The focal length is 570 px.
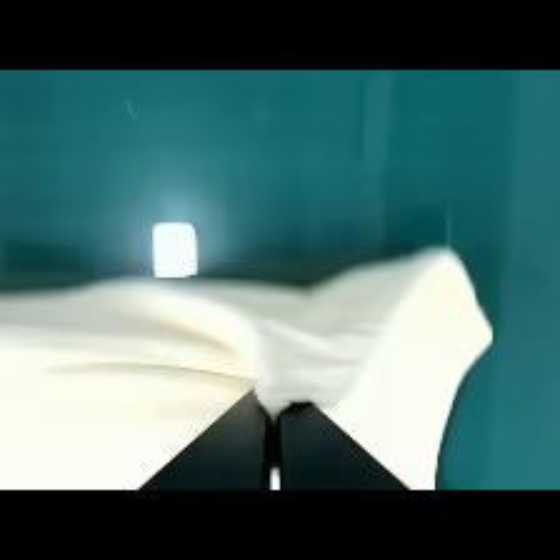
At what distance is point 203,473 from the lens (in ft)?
0.36

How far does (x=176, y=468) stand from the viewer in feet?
0.36

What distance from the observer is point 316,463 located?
0.374ft

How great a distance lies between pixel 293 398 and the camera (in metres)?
0.15

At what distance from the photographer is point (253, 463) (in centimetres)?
11.4

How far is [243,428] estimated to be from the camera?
0.13 m

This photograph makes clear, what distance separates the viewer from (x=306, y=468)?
114 millimetres
